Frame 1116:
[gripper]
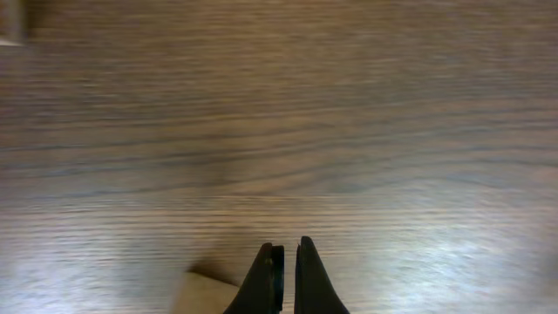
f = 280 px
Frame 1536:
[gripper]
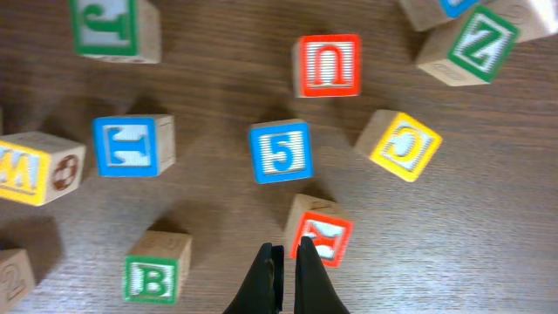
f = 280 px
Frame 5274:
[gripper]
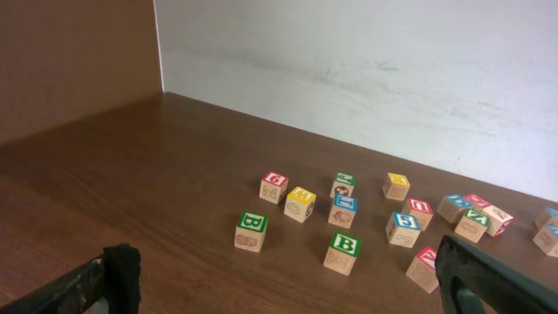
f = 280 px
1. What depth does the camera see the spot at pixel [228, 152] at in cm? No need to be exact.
Approx. 51 centimeters
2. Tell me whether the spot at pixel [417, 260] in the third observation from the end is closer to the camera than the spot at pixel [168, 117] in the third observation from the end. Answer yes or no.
No
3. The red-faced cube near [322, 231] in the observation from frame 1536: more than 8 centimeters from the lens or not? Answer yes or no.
Yes
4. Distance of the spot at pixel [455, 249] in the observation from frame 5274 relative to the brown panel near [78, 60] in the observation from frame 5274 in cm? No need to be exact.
Approx. 65 centimeters
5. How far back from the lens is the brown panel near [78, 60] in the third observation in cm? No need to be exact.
Approx. 53 centimeters
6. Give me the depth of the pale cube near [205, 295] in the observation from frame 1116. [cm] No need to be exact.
Approx. 13 centimeters
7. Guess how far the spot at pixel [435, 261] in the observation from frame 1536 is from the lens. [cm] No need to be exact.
Approx. 20 centimeters
